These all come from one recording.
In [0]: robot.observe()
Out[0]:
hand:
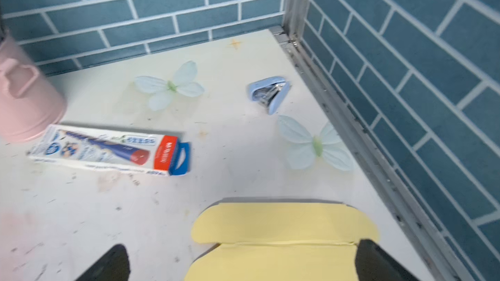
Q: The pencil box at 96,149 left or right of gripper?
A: Left.
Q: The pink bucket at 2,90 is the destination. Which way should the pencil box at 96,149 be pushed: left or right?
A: Left.
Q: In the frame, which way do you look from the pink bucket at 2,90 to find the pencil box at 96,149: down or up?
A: Down.
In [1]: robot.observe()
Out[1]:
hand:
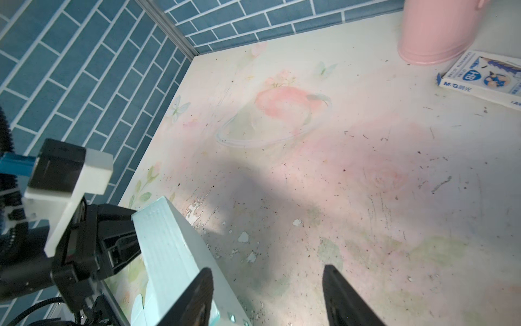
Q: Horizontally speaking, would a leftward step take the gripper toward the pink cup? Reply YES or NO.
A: NO.
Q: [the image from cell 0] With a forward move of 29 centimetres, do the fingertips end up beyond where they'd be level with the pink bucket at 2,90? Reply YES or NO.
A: YES.
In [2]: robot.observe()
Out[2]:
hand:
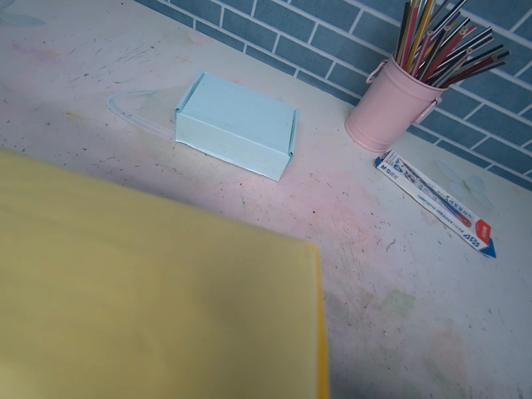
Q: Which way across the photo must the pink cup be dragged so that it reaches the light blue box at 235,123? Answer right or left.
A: Left.
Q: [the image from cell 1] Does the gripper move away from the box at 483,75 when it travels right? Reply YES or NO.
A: NO.
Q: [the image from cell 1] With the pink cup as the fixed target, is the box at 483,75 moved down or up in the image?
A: Up.
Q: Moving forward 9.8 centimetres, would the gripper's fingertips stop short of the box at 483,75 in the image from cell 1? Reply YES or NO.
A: YES.
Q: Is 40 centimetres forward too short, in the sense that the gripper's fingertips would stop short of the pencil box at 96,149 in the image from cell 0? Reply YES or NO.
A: NO.
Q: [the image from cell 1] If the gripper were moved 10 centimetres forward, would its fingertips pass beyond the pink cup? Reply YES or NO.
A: NO.
